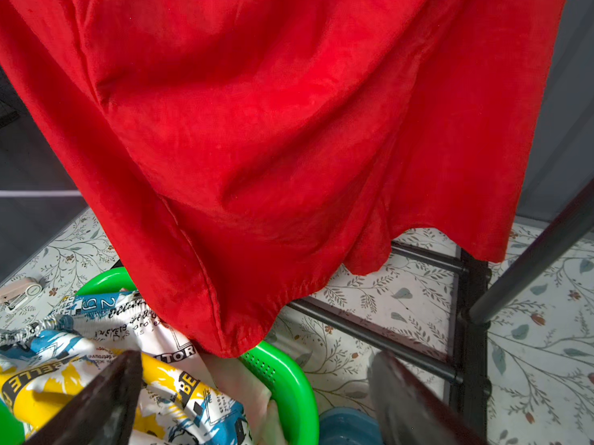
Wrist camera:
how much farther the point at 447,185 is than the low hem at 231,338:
6.1 cm
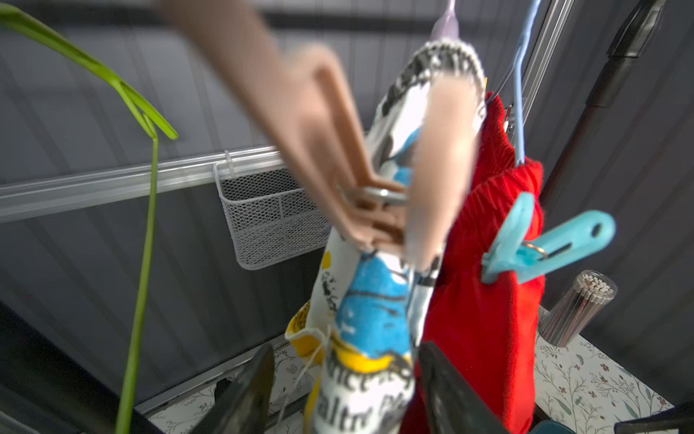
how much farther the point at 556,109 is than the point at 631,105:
11.0 cm
